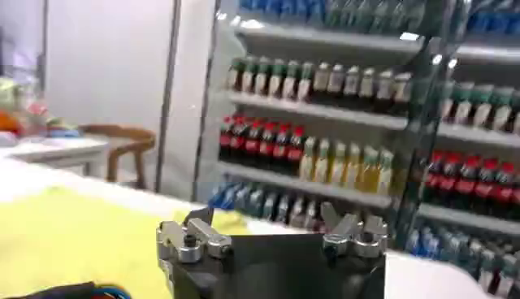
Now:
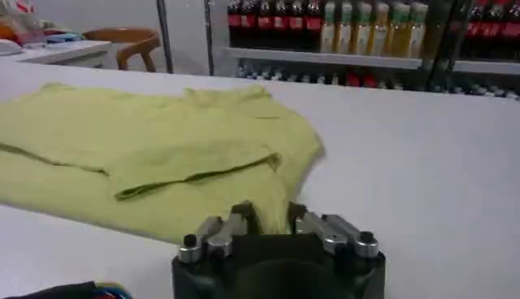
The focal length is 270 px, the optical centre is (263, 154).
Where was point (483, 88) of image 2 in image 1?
[449, 232]
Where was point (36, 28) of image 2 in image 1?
[42, 124]
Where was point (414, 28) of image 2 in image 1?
[382, 171]
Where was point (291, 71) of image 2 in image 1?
[271, 189]
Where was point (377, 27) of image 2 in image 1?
[350, 165]
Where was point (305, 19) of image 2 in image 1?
[287, 149]
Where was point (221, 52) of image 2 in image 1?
[209, 164]
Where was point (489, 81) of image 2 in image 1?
[454, 226]
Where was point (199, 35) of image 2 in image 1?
[194, 142]
